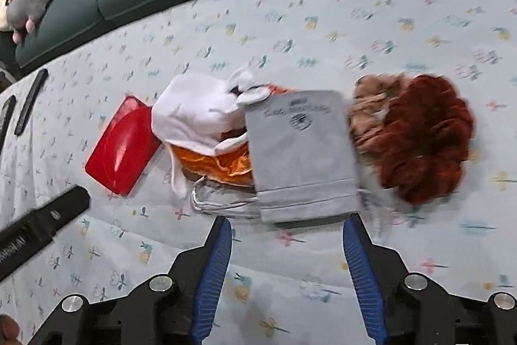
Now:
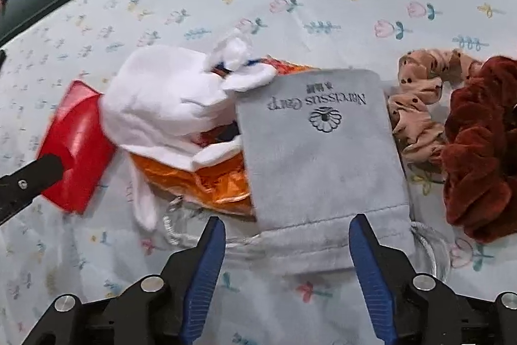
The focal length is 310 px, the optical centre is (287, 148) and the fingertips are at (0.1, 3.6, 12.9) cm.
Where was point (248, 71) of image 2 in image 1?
[252, 92]
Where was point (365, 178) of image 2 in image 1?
[326, 159]
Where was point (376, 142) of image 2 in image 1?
[335, 137]
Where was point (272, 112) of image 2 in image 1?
[267, 117]
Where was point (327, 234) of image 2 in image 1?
[300, 195]
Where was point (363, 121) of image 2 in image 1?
[327, 123]
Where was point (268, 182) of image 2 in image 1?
[262, 162]
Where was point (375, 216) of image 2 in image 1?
[333, 184]
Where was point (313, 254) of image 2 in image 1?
[290, 208]
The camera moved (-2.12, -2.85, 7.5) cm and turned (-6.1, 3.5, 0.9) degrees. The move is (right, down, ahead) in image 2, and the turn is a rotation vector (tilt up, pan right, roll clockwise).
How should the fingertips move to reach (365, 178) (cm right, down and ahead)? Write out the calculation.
In image 1: (326, 159)
Lens distortion: small
Without the rotation = (326, 159) rotated by (6.1, -3.5, -0.9) degrees = (307, 126)
Shift in x = 307 − 365 = -58 px
Pixels from centre = 307 − 287 = 20 px
Depth = (focal length × move right − pixels from centre × move ahead) / shift = (310 × (-2.12) − 20 × 7.5) / (-58) = (-657.2 − 150) / (-58) = -807.2 / (-58) = 13.9 cm
Right of the camera = (x − centre x) × depth / focal length = (365 − 287) × 13.9 / 310 = 3.5 cm
Down from the camera = (y − centre y) × depth / focal length = (178 − 148) × 13.9 / 310 = 1.3 cm
Offset = (right, down, depth) − fingertips = (3.5, 1.3, 13.9) − (0.1, 3.6, 12.9) = (3.4, -2.3, 1.0) cm
Would closing now pinch that exact spot? no
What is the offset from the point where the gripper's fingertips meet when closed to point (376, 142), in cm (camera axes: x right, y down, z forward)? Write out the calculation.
In image 1: (335, 137)
Lens distortion: small
Without the rotation = (335, 137) rotated by (6.1, -3.5, -0.9) degrees = (316, 103)
Shift in x = 316 − 376 = -60 px
Pixels from centre = 316 − 287 = 29 px
Depth = (focal length × move right − pixels from centre × move ahead) / shift = (310 × (-2.12) − 29 × 7.5) / (-60) = (-657.2 − 217.5) / (-60) = -874.7 / (-60) = 14.6 cm
Right of the camera = (x − centre x) × depth / focal length = (376 − 287) × 14.6 / 310 = 4.2 cm
Down from the camera = (y − centre y) × depth / focal length = (142 − 148) × 14.6 / 310 = -0.3 cm
Offset = (right, down, depth) − fingertips = (4.2, -0.3, 14.6) − (0.1, 3.6, 12.9) = (4.1, -3.9, 1.7) cm
Would closing now pinch that exact spot? no
